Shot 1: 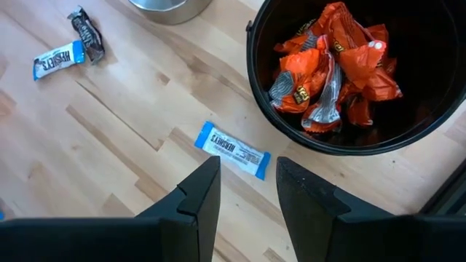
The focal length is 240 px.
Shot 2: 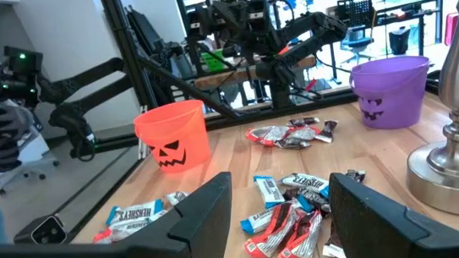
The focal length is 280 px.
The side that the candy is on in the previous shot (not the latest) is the left.
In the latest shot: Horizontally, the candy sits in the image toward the right.
